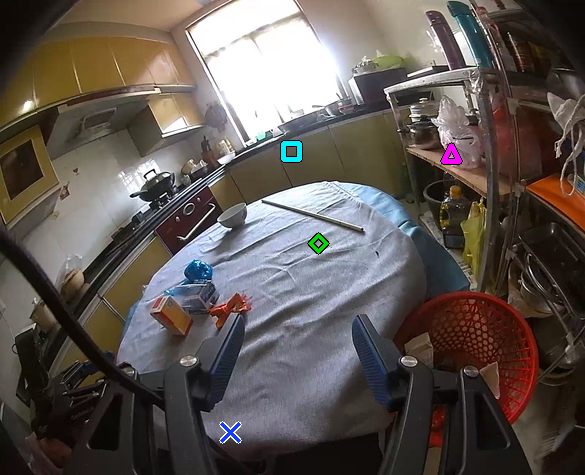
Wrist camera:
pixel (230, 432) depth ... 21.2 cm.
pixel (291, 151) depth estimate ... 154.0 cm.
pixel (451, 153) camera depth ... 50.4 cm.
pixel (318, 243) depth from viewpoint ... 47.4 cm.
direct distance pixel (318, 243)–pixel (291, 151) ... 131.1 cm.
